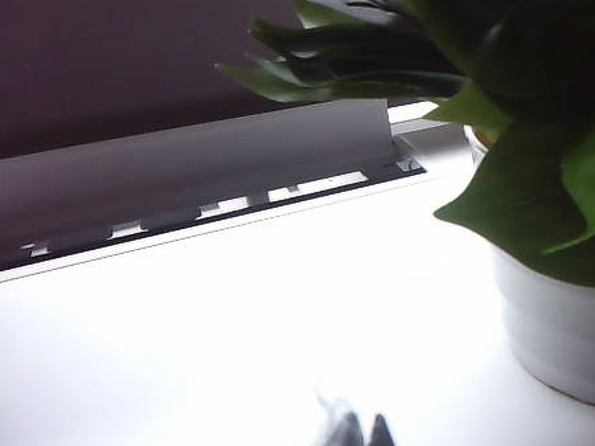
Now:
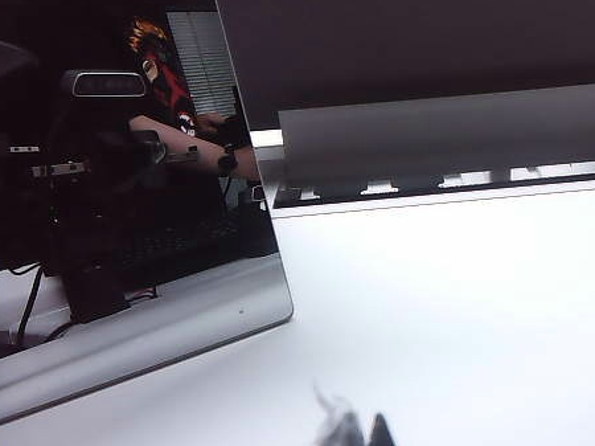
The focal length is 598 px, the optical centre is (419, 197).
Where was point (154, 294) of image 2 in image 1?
out of view
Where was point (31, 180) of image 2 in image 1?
out of view
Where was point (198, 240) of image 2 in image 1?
out of view
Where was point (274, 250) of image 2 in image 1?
out of view
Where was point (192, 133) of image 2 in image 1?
out of view
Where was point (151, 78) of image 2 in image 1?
out of view
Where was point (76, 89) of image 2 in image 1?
out of view
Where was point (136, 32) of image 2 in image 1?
out of view
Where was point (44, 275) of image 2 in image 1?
out of view
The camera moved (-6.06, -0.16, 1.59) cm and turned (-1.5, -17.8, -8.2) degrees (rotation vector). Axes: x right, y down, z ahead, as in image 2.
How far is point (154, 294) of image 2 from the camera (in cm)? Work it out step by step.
Match in image 1: out of view, so can't triangulate
Estimated depth ≈ 34.5 cm
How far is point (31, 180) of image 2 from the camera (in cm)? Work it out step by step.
Match in image 1: out of view, so can't triangulate
Estimated depth ≈ 30.4 cm
